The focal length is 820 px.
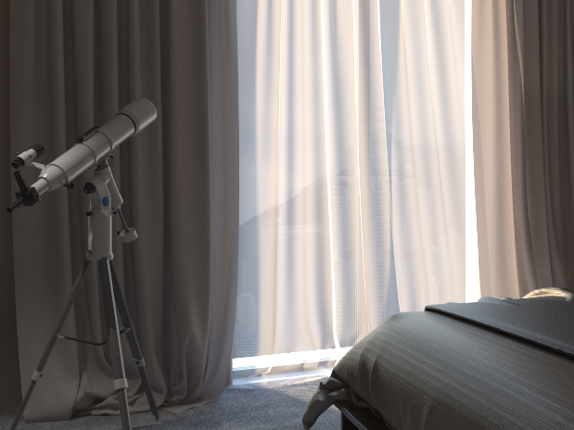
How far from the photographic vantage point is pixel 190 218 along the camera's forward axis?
13.2 feet

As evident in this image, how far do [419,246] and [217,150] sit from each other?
130 centimetres

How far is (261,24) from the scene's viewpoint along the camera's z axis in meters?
4.29

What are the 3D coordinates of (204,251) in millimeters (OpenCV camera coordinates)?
(-390, 174, 4016)

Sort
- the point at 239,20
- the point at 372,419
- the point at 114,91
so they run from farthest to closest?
the point at 239,20
the point at 114,91
the point at 372,419

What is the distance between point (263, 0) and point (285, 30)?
190mm

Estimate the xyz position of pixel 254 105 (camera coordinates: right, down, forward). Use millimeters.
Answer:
(-165, -572, 4279)

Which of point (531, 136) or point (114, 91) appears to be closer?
point (114, 91)

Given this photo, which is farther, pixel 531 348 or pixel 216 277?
pixel 216 277

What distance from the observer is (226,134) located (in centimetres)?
413

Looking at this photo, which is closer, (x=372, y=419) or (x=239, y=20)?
(x=372, y=419)

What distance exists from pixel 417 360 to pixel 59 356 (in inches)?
79.7

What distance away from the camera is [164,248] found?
4088 millimetres

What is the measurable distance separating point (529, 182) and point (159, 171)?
7.36 ft

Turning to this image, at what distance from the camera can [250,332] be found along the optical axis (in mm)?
4298

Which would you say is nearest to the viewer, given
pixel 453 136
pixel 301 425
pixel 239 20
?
pixel 301 425

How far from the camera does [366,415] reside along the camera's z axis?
2.72m

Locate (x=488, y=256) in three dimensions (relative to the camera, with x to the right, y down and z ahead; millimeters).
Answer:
(1200, 249, 4787)

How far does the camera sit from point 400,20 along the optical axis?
4525mm

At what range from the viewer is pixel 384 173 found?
4.50 metres

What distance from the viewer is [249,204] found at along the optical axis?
14.0 ft

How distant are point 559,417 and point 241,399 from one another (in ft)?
8.32

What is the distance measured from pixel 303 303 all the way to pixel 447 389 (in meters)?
2.31
